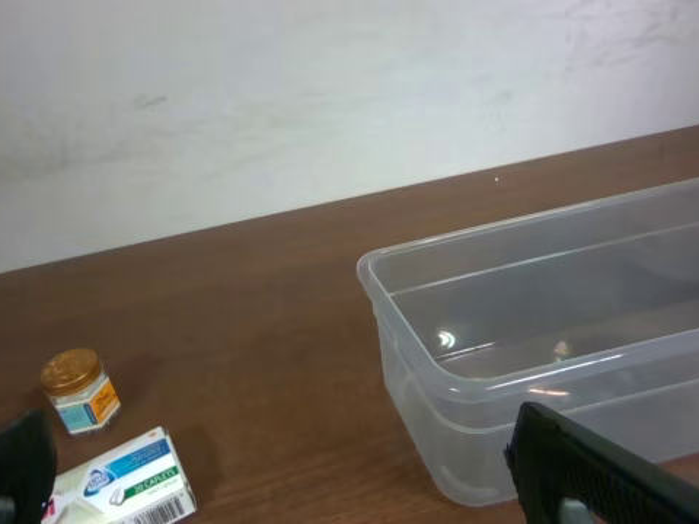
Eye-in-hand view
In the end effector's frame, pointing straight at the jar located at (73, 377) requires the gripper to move down.
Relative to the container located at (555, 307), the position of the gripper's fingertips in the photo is lower.
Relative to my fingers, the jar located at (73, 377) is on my left.
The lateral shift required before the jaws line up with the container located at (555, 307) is 197 millimeters to the right.
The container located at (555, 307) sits 345 millimeters from the camera.
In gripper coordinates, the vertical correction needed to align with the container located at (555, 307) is 109 millimeters down.
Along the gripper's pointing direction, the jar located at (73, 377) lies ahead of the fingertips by 178 millimeters.
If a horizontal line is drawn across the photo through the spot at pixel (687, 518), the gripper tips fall above it.
